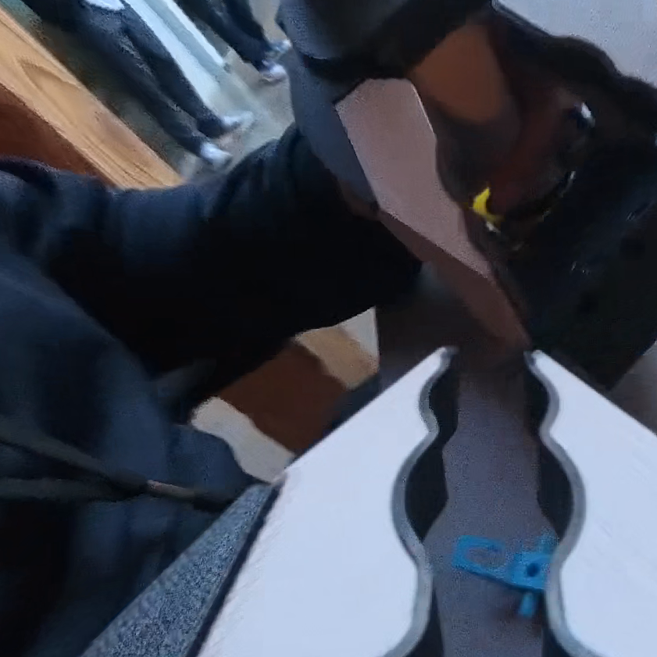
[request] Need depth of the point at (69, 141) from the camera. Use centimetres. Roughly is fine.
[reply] Approx. 91cm.
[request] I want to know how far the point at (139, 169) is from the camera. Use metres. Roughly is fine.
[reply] Approx. 1.01m.
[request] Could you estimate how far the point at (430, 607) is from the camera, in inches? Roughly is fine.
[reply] Approx. 3in.
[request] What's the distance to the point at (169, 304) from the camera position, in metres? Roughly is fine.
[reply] Approx. 0.43m.
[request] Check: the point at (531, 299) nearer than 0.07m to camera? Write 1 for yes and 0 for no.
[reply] 0
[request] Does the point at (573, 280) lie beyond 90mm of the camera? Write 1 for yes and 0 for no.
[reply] 1
